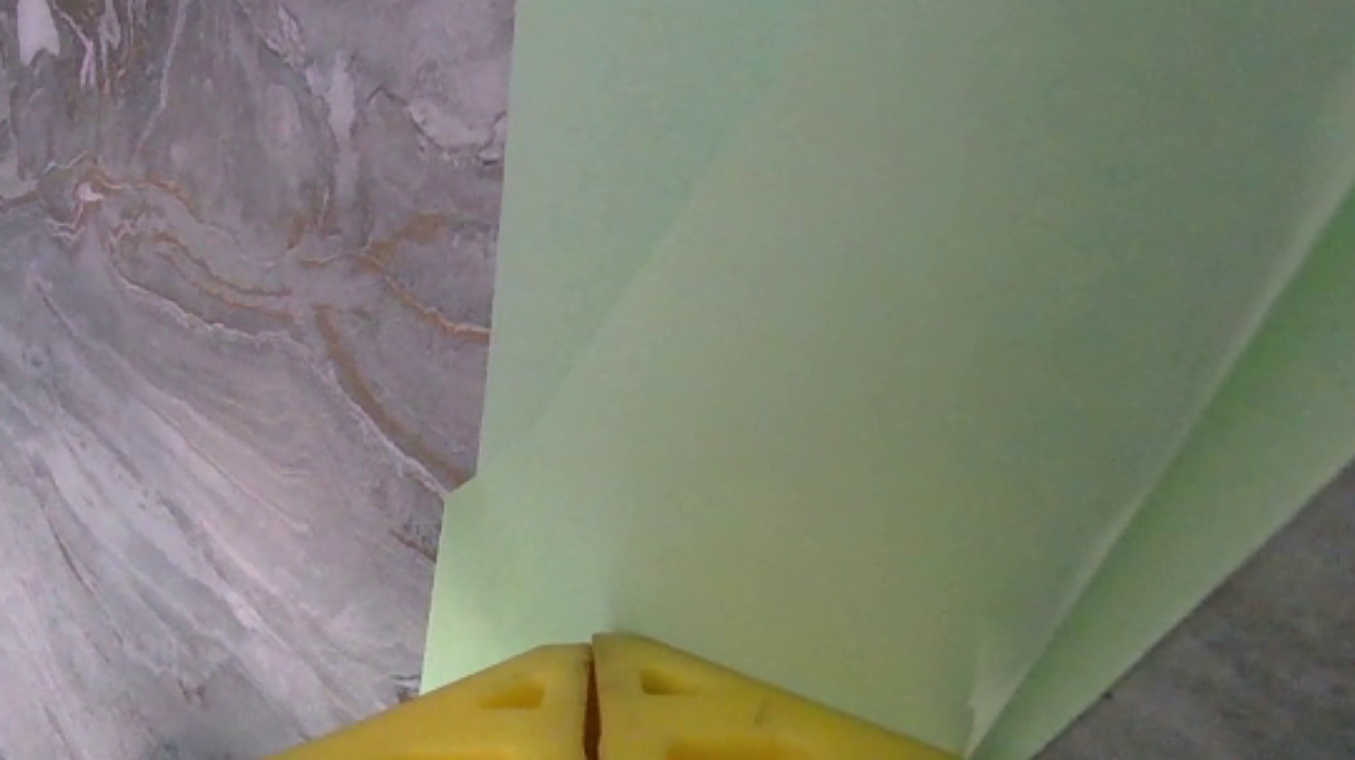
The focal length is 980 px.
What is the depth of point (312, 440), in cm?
13.1
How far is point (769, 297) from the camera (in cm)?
7.6
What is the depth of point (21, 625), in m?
0.248
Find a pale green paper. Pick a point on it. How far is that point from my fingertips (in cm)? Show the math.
Where the fingertips would meet: pixel (599, 685), depth ≈ 9.3 cm
Pale green paper: pixel (954, 289), depth ≈ 6.5 cm
Ahead = object depth − fingertip depth = 6.5 − 9.3 = -2.8 cm
Right of the fingertips ≈ 2.3 cm
Down from the fingertips ≈ -3.7 cm
Distance = √(ahead² + right² + down²) = √((-2.8)² + 2.3² + (-3.7)²) = 5.2 cm
